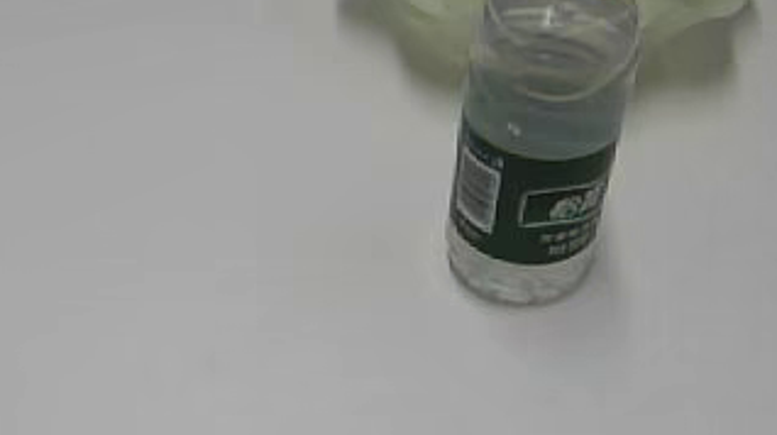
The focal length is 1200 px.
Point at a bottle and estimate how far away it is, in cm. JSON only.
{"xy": [553, 57], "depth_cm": 39.3}
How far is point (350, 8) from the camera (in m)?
0.607
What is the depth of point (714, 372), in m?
0.454
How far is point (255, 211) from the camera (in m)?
0.506
